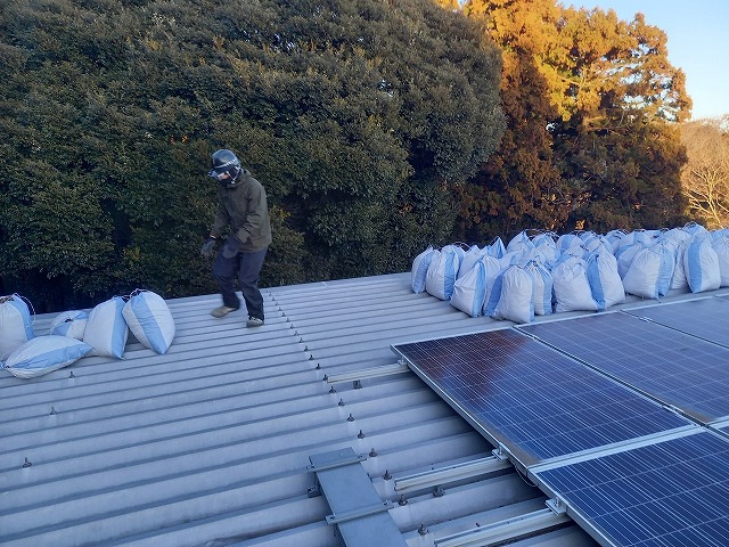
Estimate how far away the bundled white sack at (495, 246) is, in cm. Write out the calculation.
Edges: (487, 254), (502, 240)
Physical size ≈ 25.7 cm
Apparent size = sqrt((502 - 487)^2 + (254 - 240)^2) = 21 px
Focal length ≈ 500 px
Depth = focal length * physical size / apparent size = 500 * 25.7 / 21 = 611.9 cm
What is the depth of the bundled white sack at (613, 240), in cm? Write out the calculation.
Edges: (610, 249), (625, 235)
Physical size ≈ 28.0 cm
Apparent size = sqrt((625 - 610)^2 + (249 - 235)^2) = 21 px
Depth = focal length * physical size / apparent size = 500 * 28.0 / 21 = 666.7 cm
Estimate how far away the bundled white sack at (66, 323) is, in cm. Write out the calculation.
Edges: (51, 325), (86, 325)
Physical size ≈ 29.2 cm
Apparent size = 86 - 51 = 35 px
Depth = focal length * physical size / apparent size = 500 * 29.2 / 35 = 417.1 cm
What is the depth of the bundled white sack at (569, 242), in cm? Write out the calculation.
Edges: (556, 242), (582, 242)
Physical size ≈ 34.5 cm
Apparent size = 582 - 556 = 26 px
Depth = focal length * physical size / apparent size = 500 * 34.5 / 26 = 663.5 cm
